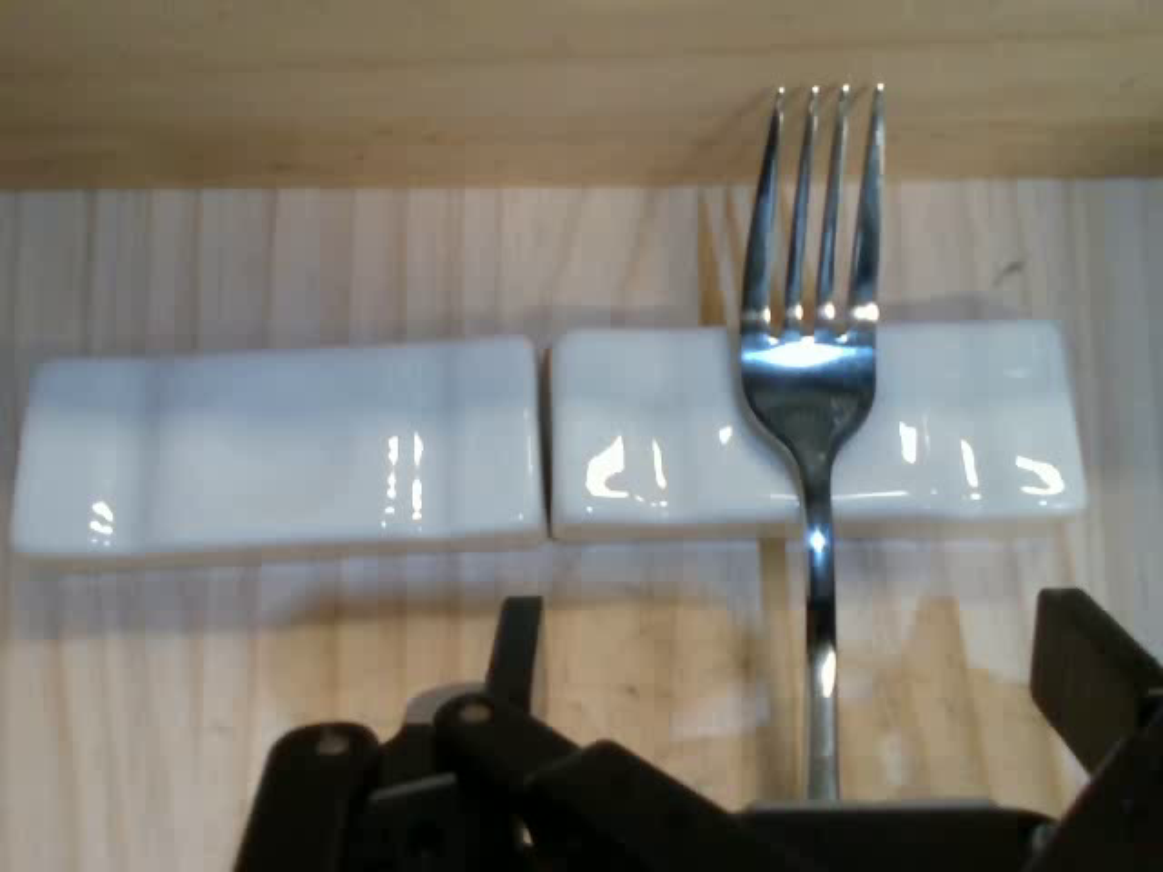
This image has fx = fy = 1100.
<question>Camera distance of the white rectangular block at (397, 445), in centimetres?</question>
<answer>Around 21.9 cm.</answer>
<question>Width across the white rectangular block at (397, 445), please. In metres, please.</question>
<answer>0.040 m</answer>
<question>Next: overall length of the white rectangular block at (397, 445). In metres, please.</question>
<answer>Estimated 0.102 m.</answer>
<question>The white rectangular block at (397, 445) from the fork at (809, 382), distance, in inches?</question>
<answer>It comes to 3.2 in.</answer>
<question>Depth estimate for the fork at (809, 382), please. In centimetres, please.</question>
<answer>Its depth is about 21.3 cm.</answer>
